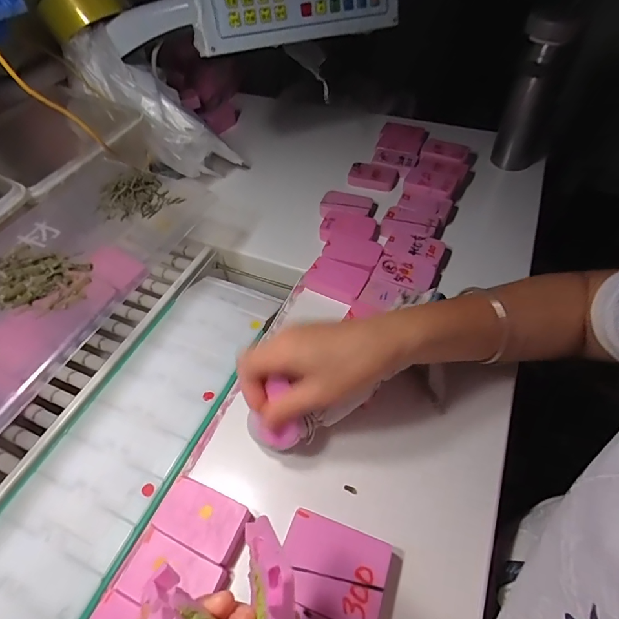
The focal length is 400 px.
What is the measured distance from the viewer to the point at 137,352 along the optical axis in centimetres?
43.7

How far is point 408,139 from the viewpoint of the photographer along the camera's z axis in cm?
67.7

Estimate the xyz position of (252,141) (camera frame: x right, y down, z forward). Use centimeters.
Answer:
(-10.2, -30.4, 72.8)

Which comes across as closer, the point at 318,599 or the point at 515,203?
the point at 318,599

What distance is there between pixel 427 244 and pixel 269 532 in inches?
15.44

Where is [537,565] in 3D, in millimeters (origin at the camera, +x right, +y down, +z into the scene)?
(152, 170, 267)

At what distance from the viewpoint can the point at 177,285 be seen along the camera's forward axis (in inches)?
19.71

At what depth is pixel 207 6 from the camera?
0.427 meters

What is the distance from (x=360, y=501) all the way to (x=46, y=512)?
264 mm

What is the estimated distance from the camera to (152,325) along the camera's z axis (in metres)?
0.462

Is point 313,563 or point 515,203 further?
point 515,203

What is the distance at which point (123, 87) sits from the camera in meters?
0.538

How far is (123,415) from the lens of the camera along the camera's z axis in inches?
15.32

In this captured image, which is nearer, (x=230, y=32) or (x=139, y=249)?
(x=230, y=32)

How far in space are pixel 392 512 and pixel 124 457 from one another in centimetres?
24.1

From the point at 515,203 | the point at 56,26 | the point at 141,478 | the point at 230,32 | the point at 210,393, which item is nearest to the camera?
the point at 141,478

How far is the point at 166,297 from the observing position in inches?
19.29

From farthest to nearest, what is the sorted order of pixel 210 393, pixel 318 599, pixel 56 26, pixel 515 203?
pixel 515 203 → pixel 56 26 → pixel 210 393 → pixel 318 599

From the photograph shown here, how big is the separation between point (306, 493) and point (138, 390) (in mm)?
195

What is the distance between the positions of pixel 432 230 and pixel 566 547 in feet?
1.229

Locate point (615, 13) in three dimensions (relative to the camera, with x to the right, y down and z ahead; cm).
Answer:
(41.1, -39.8, 54.0)

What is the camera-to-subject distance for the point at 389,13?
1.655ft

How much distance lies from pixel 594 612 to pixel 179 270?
0.493 meters
